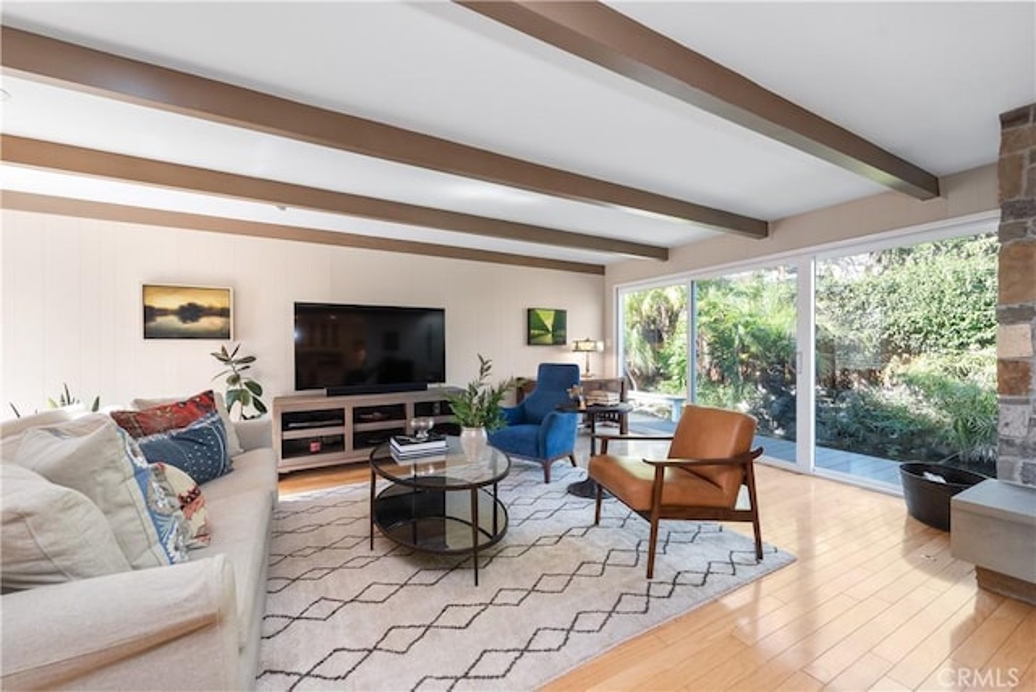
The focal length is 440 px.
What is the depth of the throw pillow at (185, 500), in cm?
173.2
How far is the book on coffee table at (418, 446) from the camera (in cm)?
273.8
